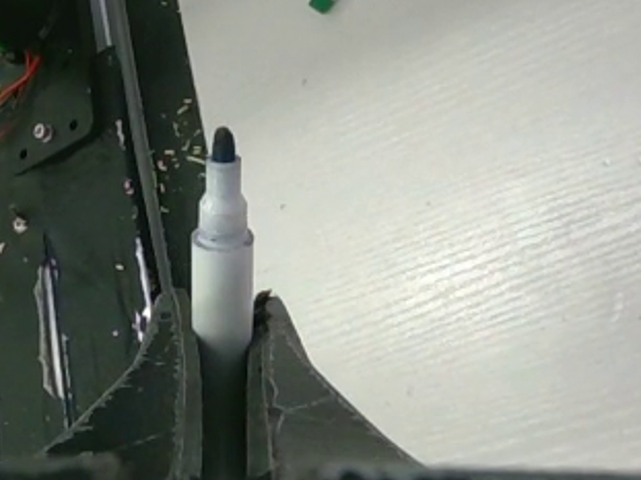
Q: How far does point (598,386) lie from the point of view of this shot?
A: Approx. 28.4 centimetres
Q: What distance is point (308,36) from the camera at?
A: Approx. 37.2 centimetres
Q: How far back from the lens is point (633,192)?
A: Approx. 29.0 centimetres
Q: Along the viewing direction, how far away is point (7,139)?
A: Approx. 45.1 centimetres
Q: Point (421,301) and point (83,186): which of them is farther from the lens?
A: Point (83,186)
